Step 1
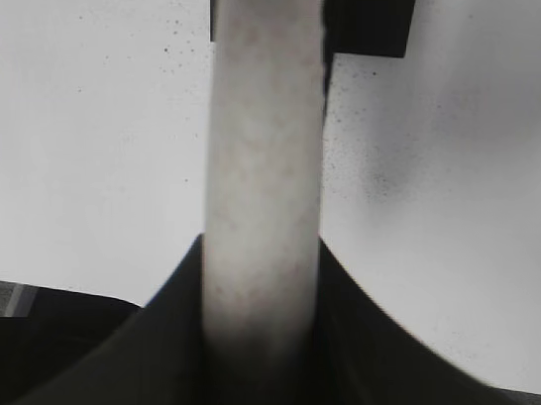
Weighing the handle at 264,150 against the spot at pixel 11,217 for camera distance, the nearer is the handle at 264,150.
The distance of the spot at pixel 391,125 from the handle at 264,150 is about 14.3 centimeters.
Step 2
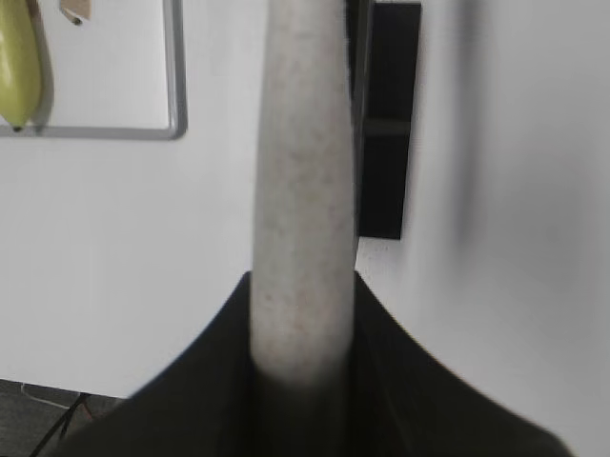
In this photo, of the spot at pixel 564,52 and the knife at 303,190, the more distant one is the spot at pixel 564,52.
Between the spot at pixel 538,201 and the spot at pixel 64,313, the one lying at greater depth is the spot at pixel 64,313.
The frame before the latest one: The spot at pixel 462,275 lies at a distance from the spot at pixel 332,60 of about 13.2 centimeters.
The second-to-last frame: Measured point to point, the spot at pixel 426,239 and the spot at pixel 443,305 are 4.6 centimeters apart.
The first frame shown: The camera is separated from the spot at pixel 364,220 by 24.3 centimeters.
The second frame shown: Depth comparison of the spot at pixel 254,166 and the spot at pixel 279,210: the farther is the spot at pixel 254,166.
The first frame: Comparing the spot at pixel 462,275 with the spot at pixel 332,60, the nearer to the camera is the spot at pixel 332,60.
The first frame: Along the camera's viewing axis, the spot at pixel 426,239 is 24.5 centimeters out.
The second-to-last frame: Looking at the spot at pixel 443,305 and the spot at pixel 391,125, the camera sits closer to the spot at pixel 391,125.
